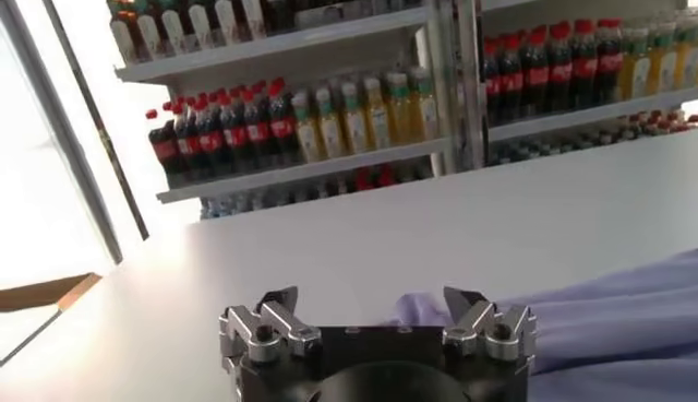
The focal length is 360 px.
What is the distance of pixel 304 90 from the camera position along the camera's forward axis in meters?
1.132

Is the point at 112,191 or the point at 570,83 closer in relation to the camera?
the point at 570,83

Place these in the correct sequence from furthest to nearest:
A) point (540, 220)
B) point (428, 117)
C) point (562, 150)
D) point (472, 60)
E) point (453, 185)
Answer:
point (562, 150), point (428, 117), point (472, 60), point (453, 185), point (540, 220)

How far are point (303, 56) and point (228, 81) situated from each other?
0.293 meters

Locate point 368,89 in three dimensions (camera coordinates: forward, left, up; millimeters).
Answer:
(1031, -55, 336)

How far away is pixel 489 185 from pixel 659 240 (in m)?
0.208

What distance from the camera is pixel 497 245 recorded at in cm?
35.6

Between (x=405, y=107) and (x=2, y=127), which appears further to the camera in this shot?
(x=2, y=127)

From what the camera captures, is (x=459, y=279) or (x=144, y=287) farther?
(x=144, y=287)

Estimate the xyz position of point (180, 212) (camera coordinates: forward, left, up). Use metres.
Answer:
(1.784, 0.838, -0.028)

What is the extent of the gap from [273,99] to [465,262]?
0.830 meters

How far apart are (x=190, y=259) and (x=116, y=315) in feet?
0.349

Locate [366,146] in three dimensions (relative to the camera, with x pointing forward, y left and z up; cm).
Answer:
(107.2, -5.4, 17.7)

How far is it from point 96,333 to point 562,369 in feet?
1.280

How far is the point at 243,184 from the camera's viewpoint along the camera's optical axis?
3.528 feet

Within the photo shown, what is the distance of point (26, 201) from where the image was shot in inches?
71.24

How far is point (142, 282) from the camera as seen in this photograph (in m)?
0.416

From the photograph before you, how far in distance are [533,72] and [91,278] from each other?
2149 mm

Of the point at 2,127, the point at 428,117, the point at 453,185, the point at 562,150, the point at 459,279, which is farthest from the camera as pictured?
the point at 2,127

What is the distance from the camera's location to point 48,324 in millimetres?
363

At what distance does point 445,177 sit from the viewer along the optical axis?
0.550m

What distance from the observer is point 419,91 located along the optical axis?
1035 millimetres

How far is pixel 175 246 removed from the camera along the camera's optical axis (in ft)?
1.632
